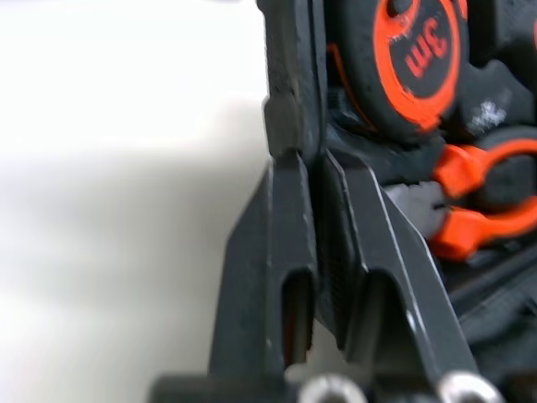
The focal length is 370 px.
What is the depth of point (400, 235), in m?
0.064
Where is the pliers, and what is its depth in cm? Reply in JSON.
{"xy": [455, 229], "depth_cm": 12.5}
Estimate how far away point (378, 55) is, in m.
0.094
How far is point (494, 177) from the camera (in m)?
0.134
